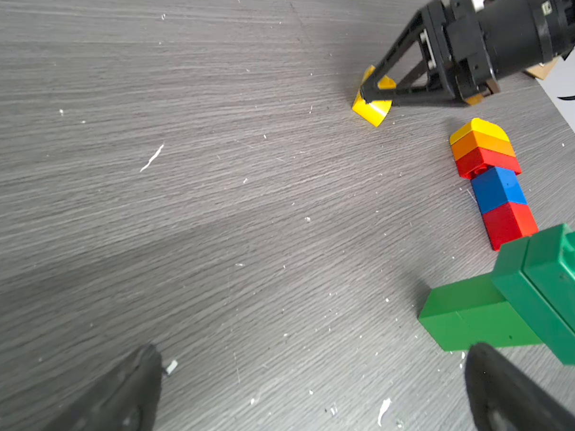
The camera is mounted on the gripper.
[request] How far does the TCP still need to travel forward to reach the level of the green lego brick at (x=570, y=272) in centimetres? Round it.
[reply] Approximately 6 centimeters.
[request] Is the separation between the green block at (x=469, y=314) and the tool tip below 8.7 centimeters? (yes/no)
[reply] No.
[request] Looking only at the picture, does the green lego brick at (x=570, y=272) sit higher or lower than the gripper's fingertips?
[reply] Higher.
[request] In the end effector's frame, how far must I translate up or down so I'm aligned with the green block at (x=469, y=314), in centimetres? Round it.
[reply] Down 8 centimeters.
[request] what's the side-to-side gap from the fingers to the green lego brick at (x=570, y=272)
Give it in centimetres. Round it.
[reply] Right 13 centimeters.
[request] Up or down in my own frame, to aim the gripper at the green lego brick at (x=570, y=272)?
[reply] Down.
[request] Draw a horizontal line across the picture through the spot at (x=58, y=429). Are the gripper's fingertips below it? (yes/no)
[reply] No.
